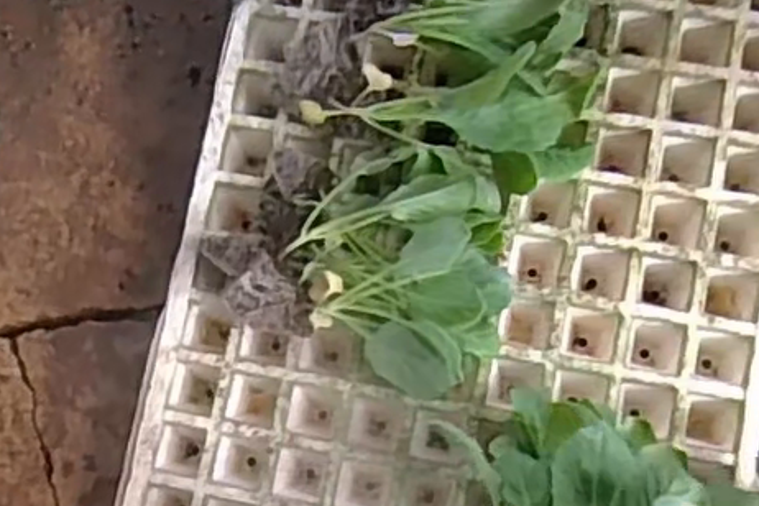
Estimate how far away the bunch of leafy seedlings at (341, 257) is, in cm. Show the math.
Edge pixels: (207, 259), (497, 259)
True size ≈ 15.6 cm
Size in pixels = 497 − 207 = 290 px
Focal length ≈ 980 px
Distance from the camera = focal length × true size / size in pixels = 980 × 15.6 / 290 = 52.7 cm
